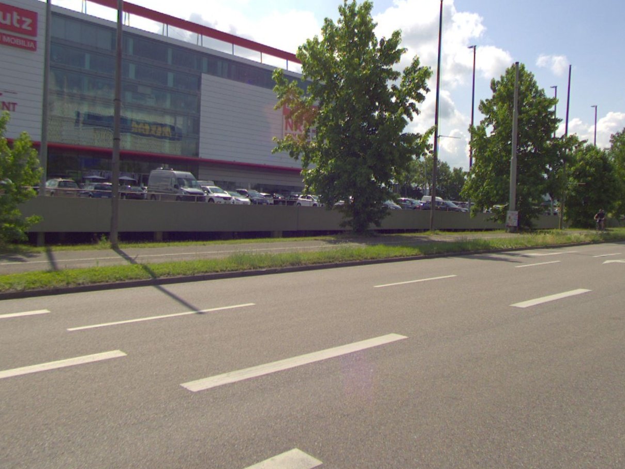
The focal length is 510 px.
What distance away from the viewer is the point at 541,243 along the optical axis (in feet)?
73.1

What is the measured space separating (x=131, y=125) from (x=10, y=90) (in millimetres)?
16642

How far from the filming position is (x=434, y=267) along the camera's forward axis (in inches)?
530

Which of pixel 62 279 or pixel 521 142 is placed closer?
pixel 62 279

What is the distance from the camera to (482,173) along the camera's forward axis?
34.3m

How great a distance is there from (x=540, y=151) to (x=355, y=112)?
1765 cm

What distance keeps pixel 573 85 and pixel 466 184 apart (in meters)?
10.8

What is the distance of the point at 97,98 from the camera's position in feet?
232

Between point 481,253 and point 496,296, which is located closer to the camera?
point 496,296

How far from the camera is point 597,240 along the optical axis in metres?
26.6

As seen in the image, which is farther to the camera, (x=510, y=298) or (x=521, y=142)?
(x=521, y=142)

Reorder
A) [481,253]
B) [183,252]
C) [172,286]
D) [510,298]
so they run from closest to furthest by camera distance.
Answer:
[510,298]
[172,286]
[183,252]
[481,253]

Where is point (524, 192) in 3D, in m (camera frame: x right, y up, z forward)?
(12.73, 2.43, 31.61)

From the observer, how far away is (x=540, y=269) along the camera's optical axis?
43.4 ft

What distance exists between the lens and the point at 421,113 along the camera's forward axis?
2267 cm

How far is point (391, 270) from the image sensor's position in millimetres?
12544

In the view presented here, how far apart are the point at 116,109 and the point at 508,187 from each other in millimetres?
24339

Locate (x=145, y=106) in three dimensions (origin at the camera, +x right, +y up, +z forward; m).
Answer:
(-25.52, 18.65, 76.09)

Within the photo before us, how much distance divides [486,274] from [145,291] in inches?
307

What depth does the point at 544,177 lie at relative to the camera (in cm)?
3313

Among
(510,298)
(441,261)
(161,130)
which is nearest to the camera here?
(510,298)

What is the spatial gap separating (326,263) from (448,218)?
27.0 m

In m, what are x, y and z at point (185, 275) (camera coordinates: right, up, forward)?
(-2.60, -0.81, 10.40)
